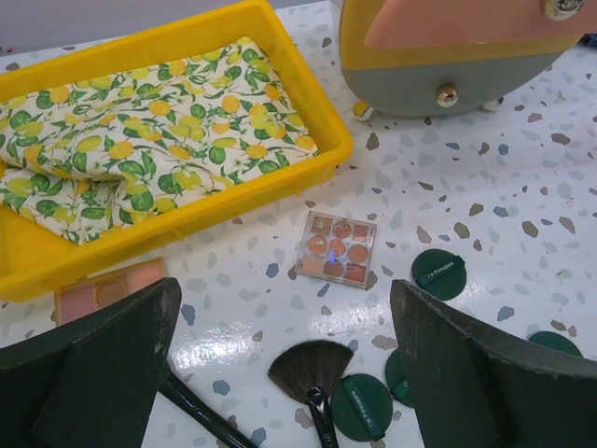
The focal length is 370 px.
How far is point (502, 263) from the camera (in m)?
0.36
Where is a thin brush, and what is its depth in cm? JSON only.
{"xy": [310, 369], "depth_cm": 31.1}
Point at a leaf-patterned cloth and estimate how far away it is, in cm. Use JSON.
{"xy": [104, 153], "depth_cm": 33.2}
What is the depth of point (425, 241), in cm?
37.0
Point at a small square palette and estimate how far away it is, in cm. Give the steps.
Position in the image: (337, 245)
Endpoints: (301, 241), (370, 256)
Apparent size = sqrt((370 - 301)**2 + (256 - 241)**2) = 71 px
Real size ~ 7.0 cm
Depth = focal length * real size / apparent size = 370 * 7.0 / 71 = 36.5 cm
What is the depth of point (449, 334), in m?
0.09
